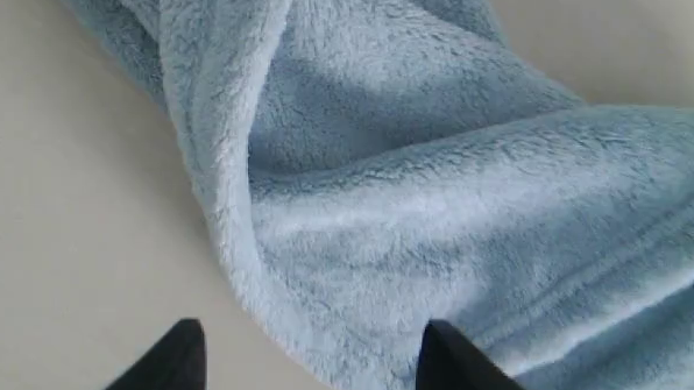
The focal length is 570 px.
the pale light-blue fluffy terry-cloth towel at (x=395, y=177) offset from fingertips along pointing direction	10cm
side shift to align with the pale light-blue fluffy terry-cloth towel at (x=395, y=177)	right 3cm
